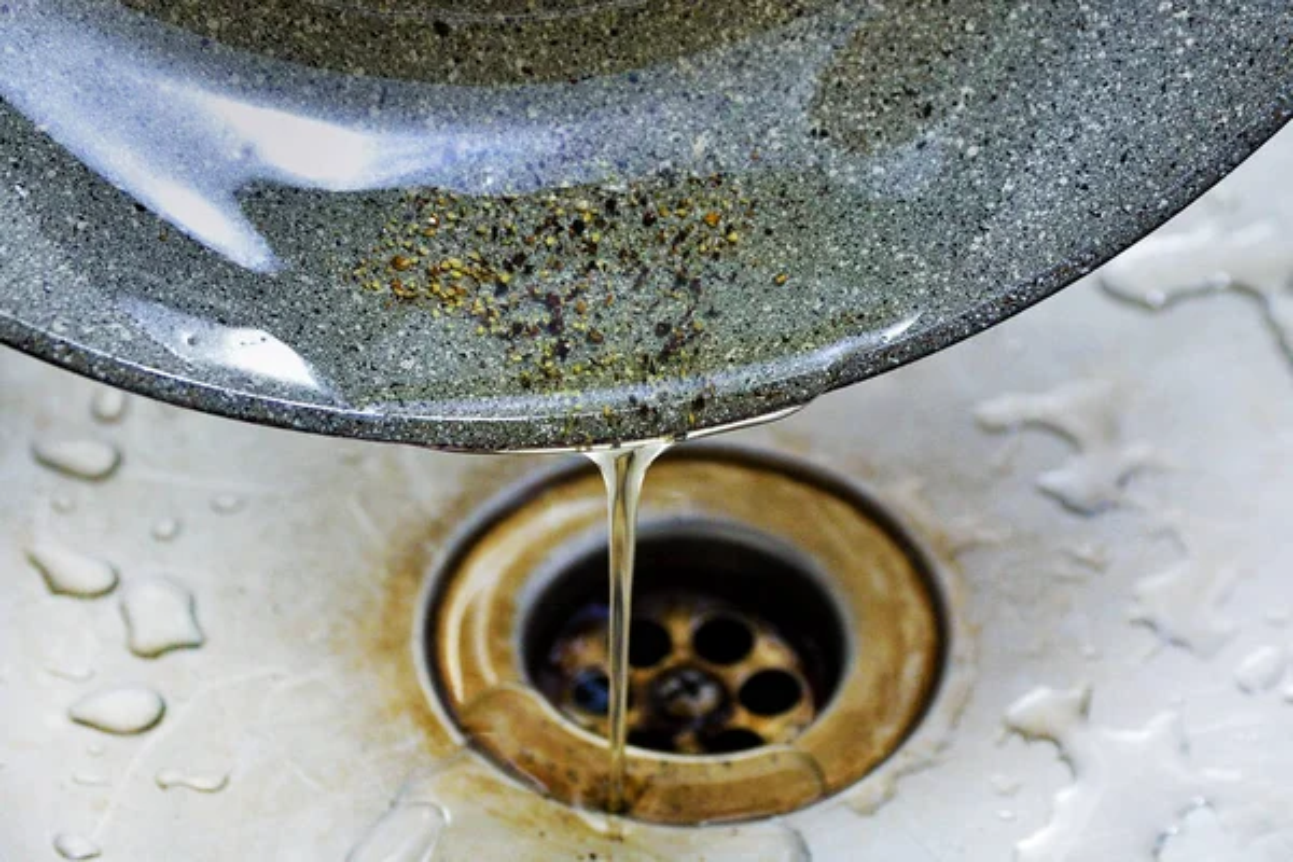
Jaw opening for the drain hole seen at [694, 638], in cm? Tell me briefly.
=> 4.8 centimetres, roughly.
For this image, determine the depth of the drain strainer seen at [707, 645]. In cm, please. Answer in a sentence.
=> Its depth is about 39.0 centimetres.
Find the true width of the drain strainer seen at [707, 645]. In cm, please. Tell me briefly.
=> Around 7.6 centimetres, I'd say.
